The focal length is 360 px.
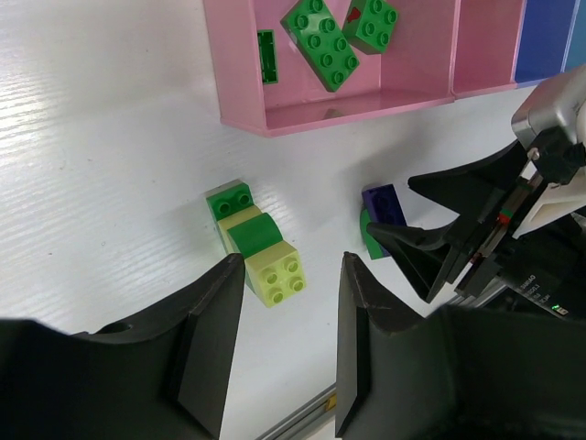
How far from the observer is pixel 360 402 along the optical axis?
0.078 meters

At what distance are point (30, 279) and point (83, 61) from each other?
0.441 feet

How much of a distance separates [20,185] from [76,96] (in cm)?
6.0

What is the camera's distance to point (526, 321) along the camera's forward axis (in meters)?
0.040

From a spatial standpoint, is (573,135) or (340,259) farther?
(340,259)

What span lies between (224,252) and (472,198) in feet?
0.659

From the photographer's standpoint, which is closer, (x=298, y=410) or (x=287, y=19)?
(x=287, y=19)

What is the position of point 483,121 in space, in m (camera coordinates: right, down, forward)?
(0.211, -0.113, 0.394)

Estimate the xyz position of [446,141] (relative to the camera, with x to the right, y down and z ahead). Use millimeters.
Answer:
(160, -85, 373)

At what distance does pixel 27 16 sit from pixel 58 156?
0.071 m

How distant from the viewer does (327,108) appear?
0.801 ft

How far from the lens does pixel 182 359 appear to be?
0.074 metres

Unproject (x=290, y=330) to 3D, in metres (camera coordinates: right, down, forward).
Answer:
(-0.002, 0.103, 0.346)

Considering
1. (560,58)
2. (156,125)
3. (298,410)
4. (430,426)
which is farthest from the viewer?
(298,410)

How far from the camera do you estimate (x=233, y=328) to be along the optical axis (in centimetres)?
12.7

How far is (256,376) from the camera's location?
34.2 centimetres

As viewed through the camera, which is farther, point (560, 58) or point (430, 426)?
point (560, 58)

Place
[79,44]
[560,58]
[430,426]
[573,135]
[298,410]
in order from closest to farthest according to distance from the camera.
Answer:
[430,426] → [573,135] → [79,44] → [560,58] → [298,410]

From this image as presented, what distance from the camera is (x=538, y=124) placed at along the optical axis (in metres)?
0.166

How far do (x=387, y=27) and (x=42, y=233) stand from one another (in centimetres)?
27.5

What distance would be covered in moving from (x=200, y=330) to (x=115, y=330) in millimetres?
20

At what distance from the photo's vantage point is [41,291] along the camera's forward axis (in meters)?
0.226

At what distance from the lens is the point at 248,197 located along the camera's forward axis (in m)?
0.266
